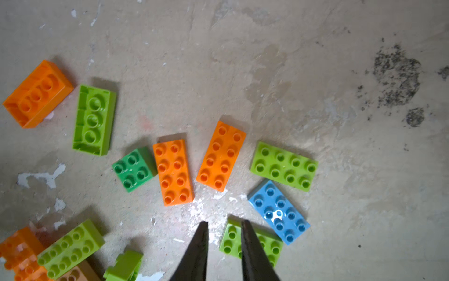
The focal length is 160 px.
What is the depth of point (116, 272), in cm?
15.9
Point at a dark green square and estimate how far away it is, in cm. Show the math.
Location: (133, 170)
Edge pixels: (127, 154), (145, 182)
Apparent size = √((145 − 127)² + (182 − 154)²) = 33 px
Actual size ≈ 3.1 cm
Distance from the camera = focal length × actual size / apparent size = 160 × 3.1 / 33 = 15.0 cm
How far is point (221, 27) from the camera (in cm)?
16.3
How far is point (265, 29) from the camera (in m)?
0.16
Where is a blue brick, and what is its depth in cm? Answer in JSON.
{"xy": [279, 212], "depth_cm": 16.8}
